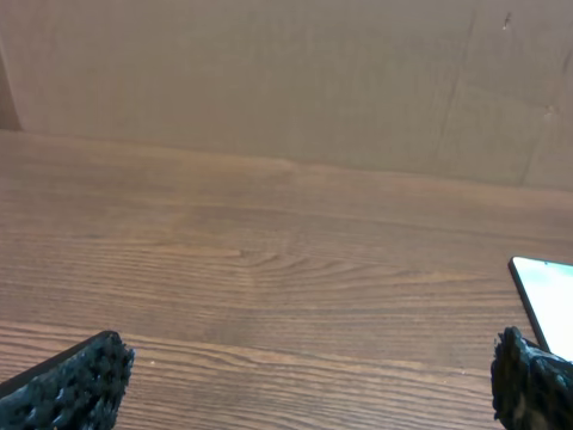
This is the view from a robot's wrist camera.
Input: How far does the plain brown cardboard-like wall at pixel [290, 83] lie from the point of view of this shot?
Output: 57.5 cm or so.
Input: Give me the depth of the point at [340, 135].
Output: Roughly 60.2 cm.
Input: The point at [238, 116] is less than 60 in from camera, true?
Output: Yes
